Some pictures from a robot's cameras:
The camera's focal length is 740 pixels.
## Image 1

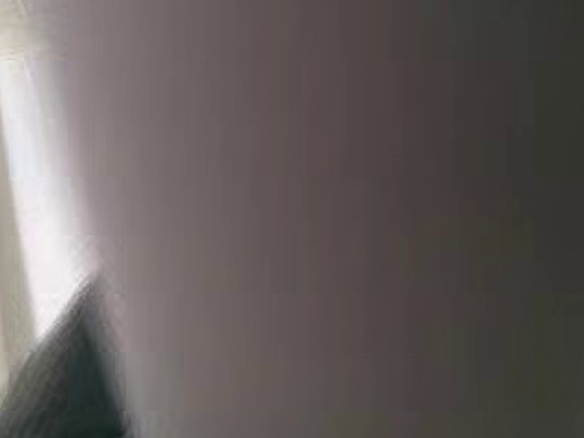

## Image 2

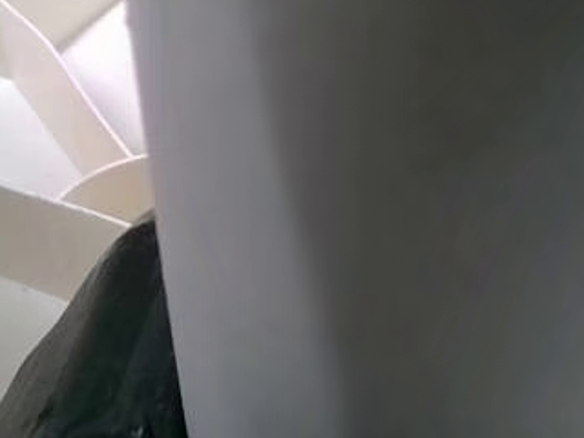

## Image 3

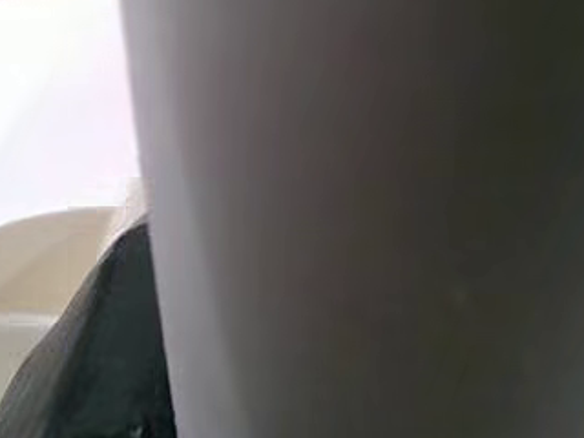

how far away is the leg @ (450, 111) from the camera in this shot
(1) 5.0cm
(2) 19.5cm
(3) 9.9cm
(1) 5.0cm
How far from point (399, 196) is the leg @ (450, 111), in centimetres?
0.8cm
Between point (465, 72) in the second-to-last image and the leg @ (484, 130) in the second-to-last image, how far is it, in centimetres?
0.5cm
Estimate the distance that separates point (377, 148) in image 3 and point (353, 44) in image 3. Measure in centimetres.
0.8cm
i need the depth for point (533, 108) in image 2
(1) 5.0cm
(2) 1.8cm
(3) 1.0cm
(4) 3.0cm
(1) 5.0cm
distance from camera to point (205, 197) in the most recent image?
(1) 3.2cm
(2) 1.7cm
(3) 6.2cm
(3) 6.2cm
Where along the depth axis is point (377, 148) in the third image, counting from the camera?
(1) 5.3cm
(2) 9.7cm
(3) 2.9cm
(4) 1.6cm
(1) 5.3cm
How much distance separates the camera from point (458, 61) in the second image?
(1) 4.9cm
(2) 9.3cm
(1) 4.9cm
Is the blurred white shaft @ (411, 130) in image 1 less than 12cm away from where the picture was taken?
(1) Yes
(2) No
(1) Yes
